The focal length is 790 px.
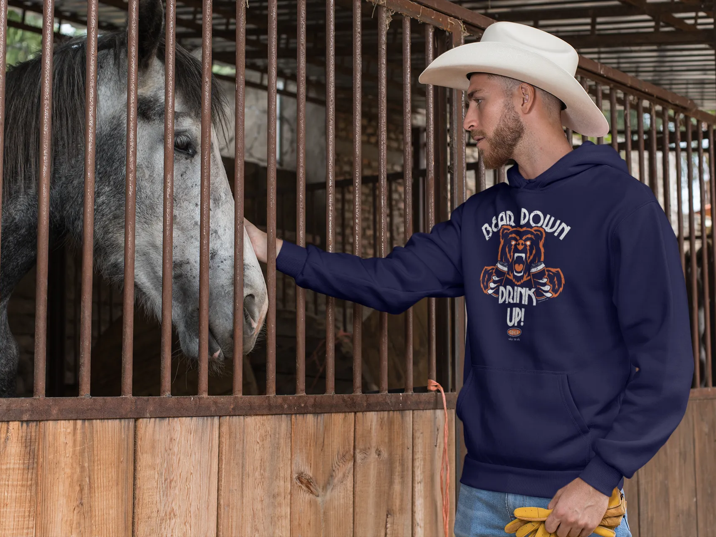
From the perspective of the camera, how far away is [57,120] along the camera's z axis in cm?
205

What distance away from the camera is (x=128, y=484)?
1.69 meters

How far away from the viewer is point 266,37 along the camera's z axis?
765 centimetres

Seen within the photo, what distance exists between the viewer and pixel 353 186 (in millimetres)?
2338

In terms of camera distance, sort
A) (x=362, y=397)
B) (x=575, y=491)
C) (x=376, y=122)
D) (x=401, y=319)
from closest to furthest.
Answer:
(x=575, y=491) < (x=362, y=397) < (x=401, y=319) < (x=376, y=122)

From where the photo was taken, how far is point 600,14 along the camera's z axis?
5890 mm

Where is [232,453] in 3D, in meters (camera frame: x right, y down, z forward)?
(-0.30, 0.44, 1.89)

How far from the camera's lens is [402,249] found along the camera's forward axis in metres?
2.05

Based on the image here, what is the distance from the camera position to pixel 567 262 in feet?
5.62

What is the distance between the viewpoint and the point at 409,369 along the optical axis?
7.79 ft

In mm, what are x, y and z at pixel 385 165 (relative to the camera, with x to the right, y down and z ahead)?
(82, -305, 2356)

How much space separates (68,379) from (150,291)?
5.90 meters

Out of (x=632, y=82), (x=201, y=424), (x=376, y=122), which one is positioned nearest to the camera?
(x=201, y=424)

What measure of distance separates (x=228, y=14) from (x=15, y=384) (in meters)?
4.22

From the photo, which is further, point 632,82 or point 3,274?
point 632,82

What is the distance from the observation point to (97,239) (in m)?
2.12

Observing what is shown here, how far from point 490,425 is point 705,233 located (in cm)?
243

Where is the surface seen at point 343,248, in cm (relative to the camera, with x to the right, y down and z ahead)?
(-14, -19, 761)

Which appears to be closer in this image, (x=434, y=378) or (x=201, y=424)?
(x=201, y=424)

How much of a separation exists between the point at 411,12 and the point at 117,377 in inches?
131

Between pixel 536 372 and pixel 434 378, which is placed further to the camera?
pixel 434 378

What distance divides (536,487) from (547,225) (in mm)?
566

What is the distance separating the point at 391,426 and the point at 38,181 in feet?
3.92
